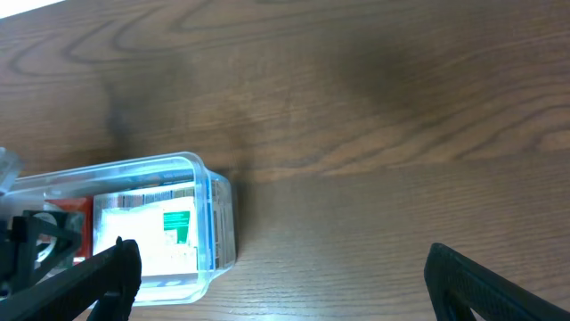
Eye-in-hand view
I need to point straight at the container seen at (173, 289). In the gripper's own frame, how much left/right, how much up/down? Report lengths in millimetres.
Go 109 millimetres left and 165 millimetres down.

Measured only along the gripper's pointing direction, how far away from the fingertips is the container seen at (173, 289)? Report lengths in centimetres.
Approx. 13.4 centimetres.

